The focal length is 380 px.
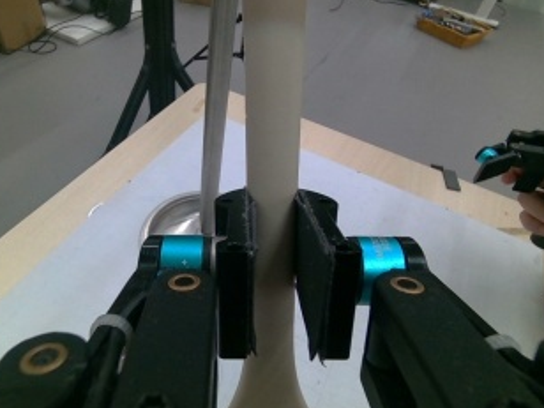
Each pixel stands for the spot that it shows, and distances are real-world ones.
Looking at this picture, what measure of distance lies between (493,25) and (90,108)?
2.731 meters

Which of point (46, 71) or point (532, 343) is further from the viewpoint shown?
point (46, 71)

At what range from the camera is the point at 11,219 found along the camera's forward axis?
113.8 cm

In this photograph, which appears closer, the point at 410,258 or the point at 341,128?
the point at 410,258

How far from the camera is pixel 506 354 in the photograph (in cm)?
6.5

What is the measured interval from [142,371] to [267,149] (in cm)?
6.1

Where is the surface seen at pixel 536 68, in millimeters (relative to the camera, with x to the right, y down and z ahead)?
(1617, -838, 2517)

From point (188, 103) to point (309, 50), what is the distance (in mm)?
1791

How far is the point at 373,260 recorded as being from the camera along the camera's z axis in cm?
8.0

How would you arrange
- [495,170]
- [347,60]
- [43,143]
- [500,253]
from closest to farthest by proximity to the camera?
[495,170] → [500,253] → [43,143] → [347,60]

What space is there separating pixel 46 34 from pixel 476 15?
9.343 ft

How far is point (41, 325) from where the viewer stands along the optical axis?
13.42 inches

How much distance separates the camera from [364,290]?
0.080 m

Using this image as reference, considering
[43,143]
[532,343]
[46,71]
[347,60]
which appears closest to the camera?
[532,343]

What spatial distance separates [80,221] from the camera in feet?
1.466

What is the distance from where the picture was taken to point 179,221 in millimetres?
447

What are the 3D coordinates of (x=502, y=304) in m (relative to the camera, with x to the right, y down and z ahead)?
(0.258, 0.114, 0.456)

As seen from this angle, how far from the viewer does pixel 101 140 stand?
1.455 metres

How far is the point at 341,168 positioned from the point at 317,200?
481 mm

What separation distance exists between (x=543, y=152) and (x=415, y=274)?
35.7 cm

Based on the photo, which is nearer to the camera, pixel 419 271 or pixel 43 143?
pixel 419 271

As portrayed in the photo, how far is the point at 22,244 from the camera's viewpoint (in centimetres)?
41.2

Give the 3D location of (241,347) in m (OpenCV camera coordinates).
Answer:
(-0.007, 0.030, 0.081)
